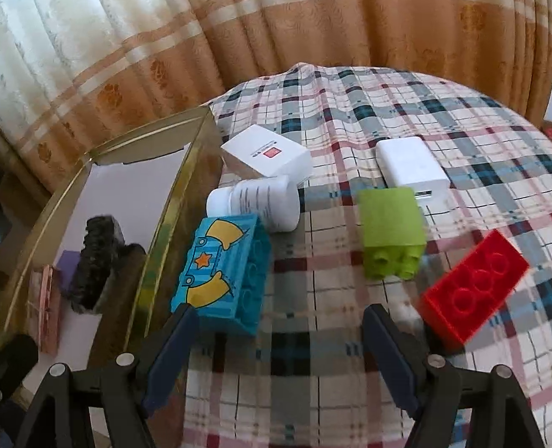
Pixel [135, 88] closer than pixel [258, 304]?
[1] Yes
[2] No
2
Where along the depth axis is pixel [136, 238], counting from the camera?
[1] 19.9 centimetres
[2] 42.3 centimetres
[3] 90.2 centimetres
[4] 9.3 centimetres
1
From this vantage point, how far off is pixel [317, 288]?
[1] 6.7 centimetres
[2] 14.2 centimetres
2
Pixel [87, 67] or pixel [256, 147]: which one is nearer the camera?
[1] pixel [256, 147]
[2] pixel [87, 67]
1
